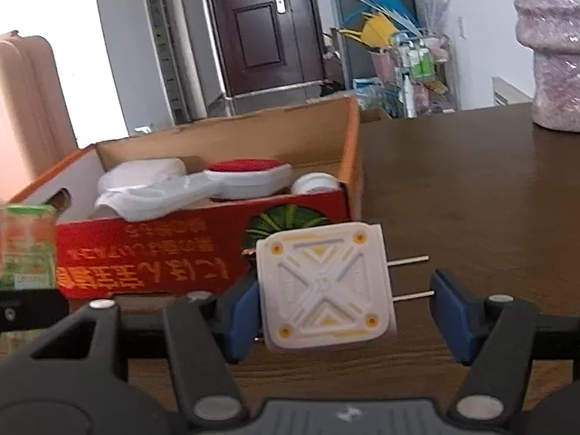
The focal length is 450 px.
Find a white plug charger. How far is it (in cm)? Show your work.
Pixel: (326, 288)
Opposite edges: (321, 226), (333, 346)
Span in pixels = √((333 - 321)² + (346 - 226)²) = 121 px
Physical span ≈ 3.6 cm
Depth = focal length · physical span / span in pixels = 450 · 3.6 / 121 = 13.4 cm
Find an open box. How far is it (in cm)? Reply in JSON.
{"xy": [169, 267], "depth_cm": 27.8}
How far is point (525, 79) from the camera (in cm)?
118.5
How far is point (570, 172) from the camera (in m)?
0.38
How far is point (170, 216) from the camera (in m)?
0.26
